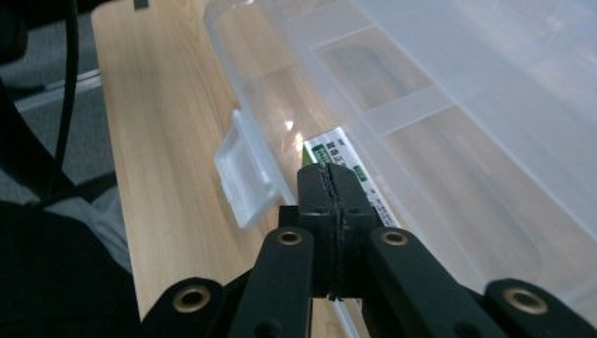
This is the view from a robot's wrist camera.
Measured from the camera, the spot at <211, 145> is 316 millimeters away.
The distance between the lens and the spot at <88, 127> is 1083 millimeters.
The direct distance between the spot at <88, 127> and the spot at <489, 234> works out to 1245 millimeters.
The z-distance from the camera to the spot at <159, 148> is 316 millimeters.
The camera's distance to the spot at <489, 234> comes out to 260 millimeters.
